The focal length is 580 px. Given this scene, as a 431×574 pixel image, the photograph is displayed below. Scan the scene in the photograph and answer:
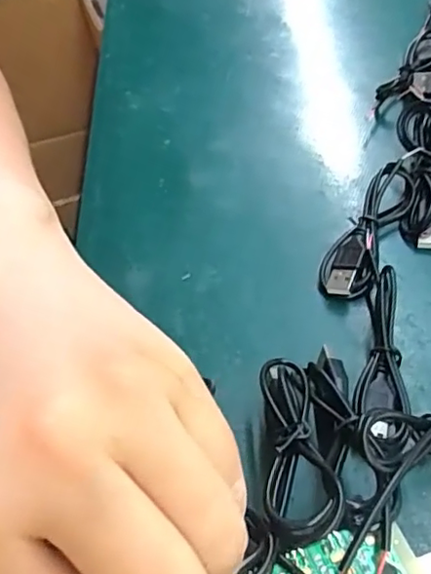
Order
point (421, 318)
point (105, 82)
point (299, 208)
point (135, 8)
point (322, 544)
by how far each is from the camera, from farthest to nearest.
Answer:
point (135, 8)
point (105, 82)
point (299, 208)
point (421, 318)
point (322, 544)

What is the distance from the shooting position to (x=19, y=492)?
0.108 metres

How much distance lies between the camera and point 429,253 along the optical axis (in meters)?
0.288

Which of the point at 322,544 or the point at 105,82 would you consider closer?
the point at 322,544

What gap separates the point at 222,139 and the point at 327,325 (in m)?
0.142

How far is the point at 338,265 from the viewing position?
27.4 cm

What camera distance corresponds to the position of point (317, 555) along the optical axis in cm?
16.8

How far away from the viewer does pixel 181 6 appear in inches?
17.79

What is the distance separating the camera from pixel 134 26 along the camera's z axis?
444mm

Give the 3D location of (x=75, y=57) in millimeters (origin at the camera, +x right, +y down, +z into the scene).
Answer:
(-169, -283, 775)

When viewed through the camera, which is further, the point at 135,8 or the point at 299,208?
the point at 135,8

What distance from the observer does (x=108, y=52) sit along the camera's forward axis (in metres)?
0.426

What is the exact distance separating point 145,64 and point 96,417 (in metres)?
0.347

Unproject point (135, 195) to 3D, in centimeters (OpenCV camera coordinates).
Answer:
(-4.3, -5.0, 33.7)

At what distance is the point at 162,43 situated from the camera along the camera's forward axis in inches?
16.69

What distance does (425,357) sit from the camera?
253mm

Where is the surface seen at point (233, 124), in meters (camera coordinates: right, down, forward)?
(0.013, -0.098, 0.364)

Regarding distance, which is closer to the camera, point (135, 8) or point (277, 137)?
point (277, 137)

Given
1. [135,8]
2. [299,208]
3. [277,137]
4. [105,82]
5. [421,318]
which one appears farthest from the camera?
[135,8]

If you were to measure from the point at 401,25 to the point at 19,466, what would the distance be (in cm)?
52.8

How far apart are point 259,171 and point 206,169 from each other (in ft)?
0.101

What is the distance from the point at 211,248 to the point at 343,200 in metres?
0.075

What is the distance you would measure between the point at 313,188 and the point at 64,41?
1.868 feet
